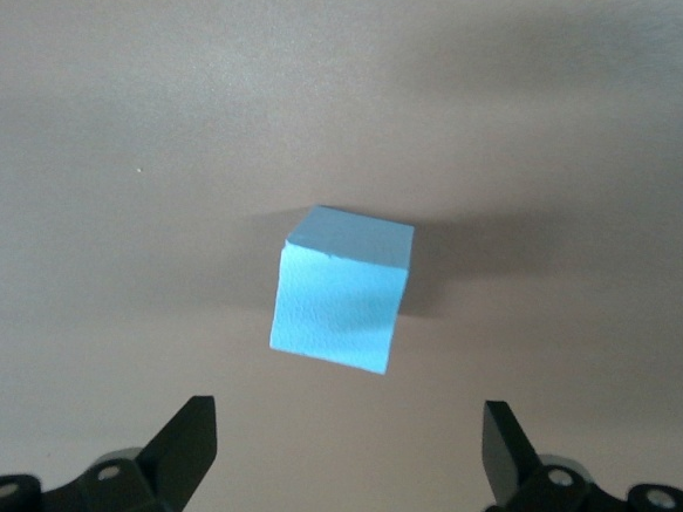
Operator: What advance is still needed to bring the fingertips level with the blue block at pixel (x=343, y=302)?
Robot: about 52 mm
Operator: If the end effector should aim straight at the blue block at pixel (x=343, y=302), what in-plane move is needed?
Robot: left: 6 mm and up: 35 mm
